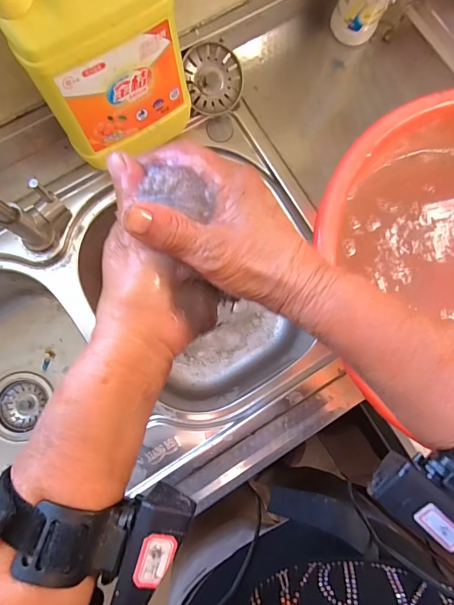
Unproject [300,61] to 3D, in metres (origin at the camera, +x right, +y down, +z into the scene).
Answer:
(0.120, -0.392, 0.619)

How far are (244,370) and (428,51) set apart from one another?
52.4 cm

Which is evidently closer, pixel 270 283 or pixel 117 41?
pixel 270 283

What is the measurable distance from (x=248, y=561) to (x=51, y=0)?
53.1 cm

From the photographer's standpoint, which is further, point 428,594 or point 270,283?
point 428,594

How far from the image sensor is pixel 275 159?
50.3 centimetres

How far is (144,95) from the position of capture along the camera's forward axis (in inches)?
15.85

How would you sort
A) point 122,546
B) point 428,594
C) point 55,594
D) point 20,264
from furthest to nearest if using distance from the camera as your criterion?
1. point 20,264
2. point 428,594
3. point 122,546
4. point 55,594

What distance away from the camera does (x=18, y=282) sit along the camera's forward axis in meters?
0.57

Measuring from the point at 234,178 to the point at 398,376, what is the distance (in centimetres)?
13.7

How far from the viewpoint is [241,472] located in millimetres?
457

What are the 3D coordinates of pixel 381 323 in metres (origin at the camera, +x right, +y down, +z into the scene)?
(0.080, 0.011, 0.196)

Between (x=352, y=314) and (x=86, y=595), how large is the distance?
0.21 m

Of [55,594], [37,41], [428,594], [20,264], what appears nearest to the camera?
[55,594]

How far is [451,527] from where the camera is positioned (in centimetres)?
19.5

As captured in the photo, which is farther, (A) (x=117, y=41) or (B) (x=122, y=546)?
(A) (x=117, y=41)

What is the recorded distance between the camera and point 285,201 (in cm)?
51.3

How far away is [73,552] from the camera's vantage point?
18.7cm

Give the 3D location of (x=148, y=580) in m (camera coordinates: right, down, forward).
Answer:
(-0.043, 0.152, 0.208)

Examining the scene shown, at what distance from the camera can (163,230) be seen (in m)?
0.19

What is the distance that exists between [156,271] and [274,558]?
32.1 centimetres

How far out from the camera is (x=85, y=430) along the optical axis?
7.60 inches

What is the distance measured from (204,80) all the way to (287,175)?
0.522 feet
